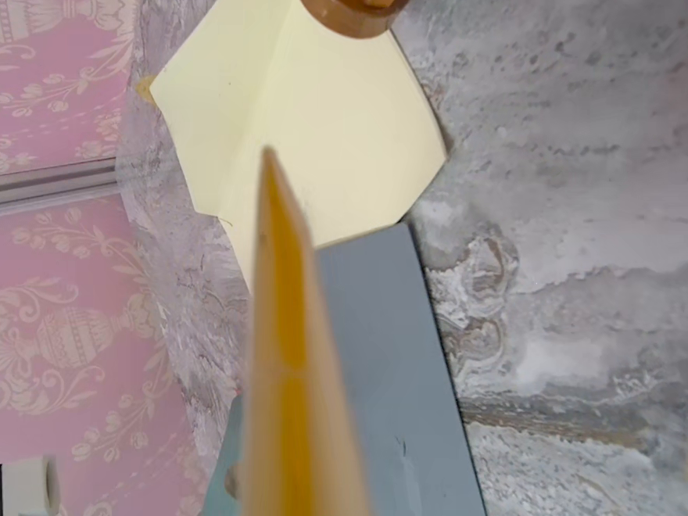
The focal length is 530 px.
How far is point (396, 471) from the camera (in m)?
0.27
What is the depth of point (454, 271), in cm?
19.6
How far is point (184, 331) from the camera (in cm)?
60.1
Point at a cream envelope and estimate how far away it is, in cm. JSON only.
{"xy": [264, 80], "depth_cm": 28.1}
